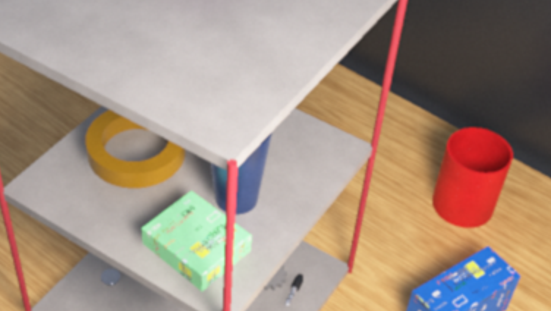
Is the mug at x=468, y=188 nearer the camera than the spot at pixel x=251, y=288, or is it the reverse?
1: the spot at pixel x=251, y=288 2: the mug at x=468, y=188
1
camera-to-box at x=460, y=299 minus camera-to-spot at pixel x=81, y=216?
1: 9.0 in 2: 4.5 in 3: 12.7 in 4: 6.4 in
4
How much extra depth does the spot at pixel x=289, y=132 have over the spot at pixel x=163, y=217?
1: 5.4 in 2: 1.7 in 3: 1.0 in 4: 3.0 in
1
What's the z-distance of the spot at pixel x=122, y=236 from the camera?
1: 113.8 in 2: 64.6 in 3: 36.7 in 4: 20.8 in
3
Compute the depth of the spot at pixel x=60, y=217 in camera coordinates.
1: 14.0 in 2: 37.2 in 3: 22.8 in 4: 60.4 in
2
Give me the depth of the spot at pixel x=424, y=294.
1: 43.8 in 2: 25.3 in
1
